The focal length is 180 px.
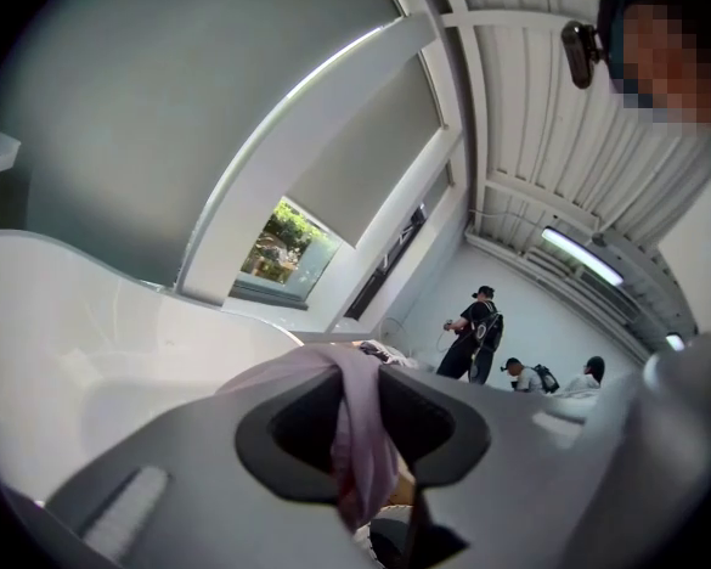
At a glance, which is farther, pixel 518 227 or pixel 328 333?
pixel 518 227

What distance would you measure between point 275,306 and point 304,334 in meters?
0.293

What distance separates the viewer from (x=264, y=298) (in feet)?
3.847

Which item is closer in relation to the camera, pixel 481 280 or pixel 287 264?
pixel 287 264

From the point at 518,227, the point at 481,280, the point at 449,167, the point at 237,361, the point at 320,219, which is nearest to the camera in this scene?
the point at 237,361

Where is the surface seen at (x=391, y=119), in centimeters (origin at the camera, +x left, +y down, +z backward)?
(-23.5, -105.2, -91.0)

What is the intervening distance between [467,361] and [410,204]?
170.8cm

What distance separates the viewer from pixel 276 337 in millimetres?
874

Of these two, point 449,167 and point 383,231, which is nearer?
point 383,231

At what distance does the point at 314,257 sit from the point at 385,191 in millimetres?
757

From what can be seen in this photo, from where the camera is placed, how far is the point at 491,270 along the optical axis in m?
2.686

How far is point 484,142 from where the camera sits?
3.949ft

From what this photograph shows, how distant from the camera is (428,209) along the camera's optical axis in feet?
6.289

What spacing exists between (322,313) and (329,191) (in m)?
0.901

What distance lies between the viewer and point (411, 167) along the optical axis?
1.300 meters

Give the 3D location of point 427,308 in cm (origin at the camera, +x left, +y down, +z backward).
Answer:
(-125.7, 42.1, -307.2)

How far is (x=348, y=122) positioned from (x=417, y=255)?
1.537m

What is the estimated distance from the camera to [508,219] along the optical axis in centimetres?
210.7

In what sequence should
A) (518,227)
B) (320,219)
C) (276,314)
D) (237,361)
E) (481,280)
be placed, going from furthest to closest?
1. (481,280)
2. (518,227)
3. (276,314)
4. (320,219)
5. (237,361)

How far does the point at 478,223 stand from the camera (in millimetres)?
2481

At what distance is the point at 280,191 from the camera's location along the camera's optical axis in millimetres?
644

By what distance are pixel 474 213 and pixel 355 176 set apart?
237.0 cm

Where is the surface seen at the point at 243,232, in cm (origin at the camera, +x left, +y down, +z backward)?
(43.8, -20.1, -63.4)
